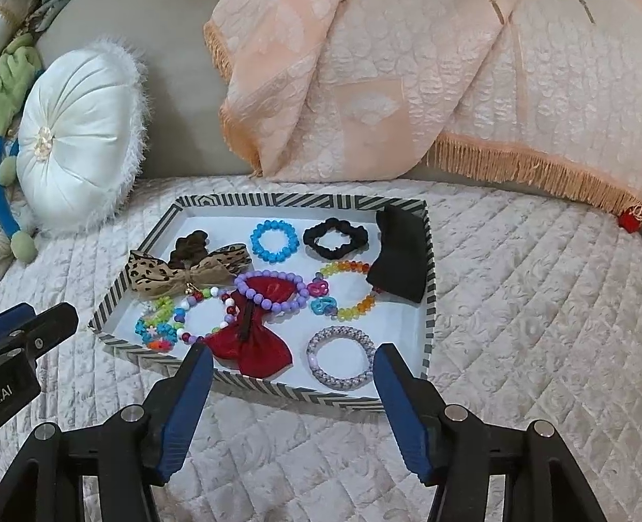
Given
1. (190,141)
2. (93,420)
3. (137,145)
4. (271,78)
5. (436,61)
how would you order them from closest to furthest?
(93,420) → (436,61) → (271,78) → (137,145) → (190,141)

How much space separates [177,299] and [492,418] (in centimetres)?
33.2

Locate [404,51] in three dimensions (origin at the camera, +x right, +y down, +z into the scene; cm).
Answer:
(11.0, -25.8, 32.4)

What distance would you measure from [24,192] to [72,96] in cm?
26.5

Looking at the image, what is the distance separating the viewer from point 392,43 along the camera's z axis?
1.074 feet

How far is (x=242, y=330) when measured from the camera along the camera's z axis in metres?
0.268

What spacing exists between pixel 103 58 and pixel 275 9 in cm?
32.6

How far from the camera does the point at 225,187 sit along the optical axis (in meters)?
0.503

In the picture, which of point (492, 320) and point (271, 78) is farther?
point (271, 78)

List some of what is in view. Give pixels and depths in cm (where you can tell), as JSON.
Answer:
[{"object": "rainbow bracelet", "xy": [345, 290]}, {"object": "peach fringed throw", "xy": [415, 56], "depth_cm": 32.0}, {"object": "blue bead bracelet", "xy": [274, 241]}, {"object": "round white cushion", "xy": [78, 149], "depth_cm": 39.1}, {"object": "leopard bow", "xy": [177, 276], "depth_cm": 32.1}, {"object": "multicolour bead bracelet", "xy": [203, 321]}]

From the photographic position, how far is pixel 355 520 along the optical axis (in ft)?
0.545

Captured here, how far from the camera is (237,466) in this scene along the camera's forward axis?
0.663ft

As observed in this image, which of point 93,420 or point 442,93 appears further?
point 442,93

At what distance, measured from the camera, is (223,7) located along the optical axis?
361mm

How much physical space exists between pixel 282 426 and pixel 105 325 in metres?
0.227

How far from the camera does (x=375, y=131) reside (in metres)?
0.391

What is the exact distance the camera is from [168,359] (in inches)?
9.53

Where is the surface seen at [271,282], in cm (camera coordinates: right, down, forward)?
(-4.8, 2.1, 31.2)
